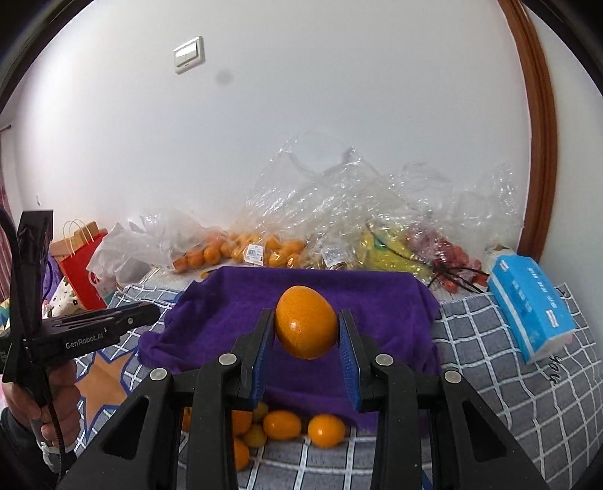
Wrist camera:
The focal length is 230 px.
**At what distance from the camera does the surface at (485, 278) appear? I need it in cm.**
30.6 cm

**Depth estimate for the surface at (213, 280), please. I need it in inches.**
14.9 in

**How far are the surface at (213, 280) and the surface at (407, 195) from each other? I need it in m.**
0.334 m

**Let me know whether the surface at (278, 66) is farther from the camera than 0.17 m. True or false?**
true

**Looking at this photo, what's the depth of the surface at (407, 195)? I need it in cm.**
28.5 cm

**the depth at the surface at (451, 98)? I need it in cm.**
30.9 cm

